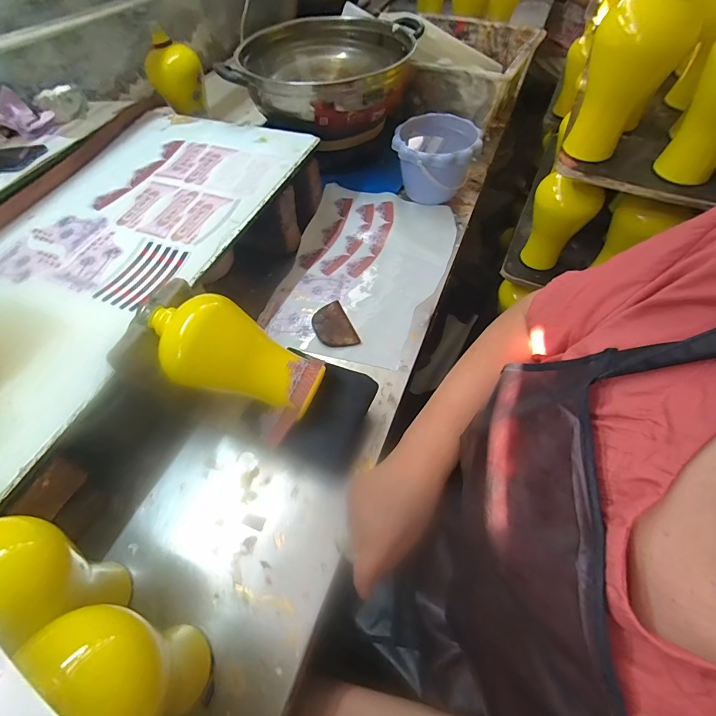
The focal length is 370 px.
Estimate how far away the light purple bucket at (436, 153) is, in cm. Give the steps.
Endpoints: (436, 112), (436, 205)
Real size ≈ 18.4 cm
Size in the image = 205 - 112 = 93 px
Distance from the camera = focal length * real size / size in the image = 370 * 18.4 / 93 = 73.2 cm
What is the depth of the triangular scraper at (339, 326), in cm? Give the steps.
Endpoints: (326, 304), (349, 347)
Real size ≈ 7.7 cm
Size in the image = sqrt((349 - 326)^2 + (347 - 304)^2) = 49 px
Distance from the camera = focal length * real size / size in the image = 370 * 7.7 / 49 = 58.1 cm
